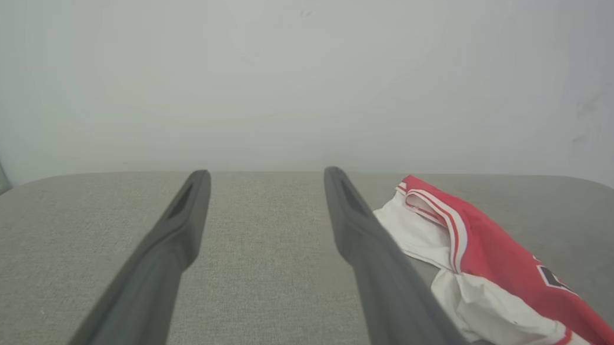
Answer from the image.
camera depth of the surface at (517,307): 9 inches
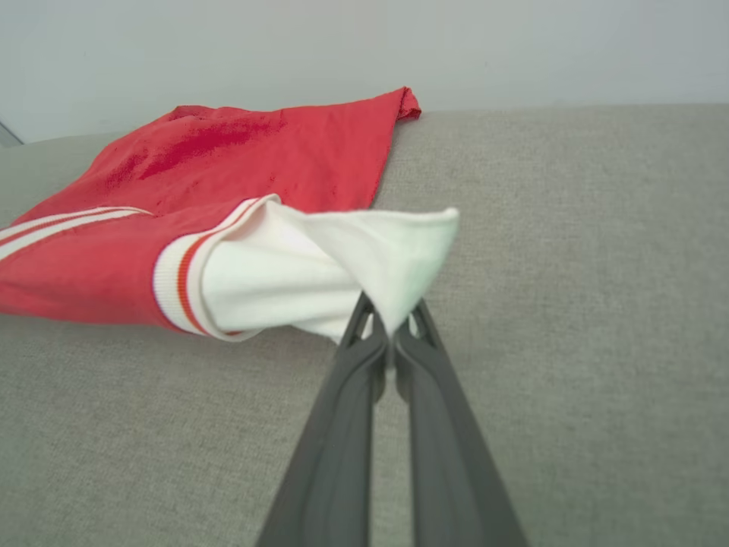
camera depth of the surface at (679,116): 10 inches
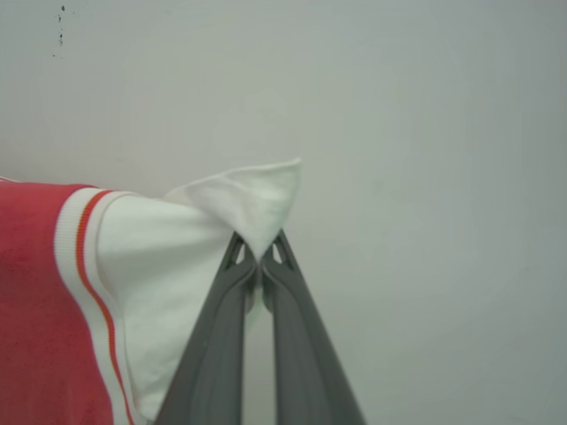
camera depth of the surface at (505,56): 9 inches
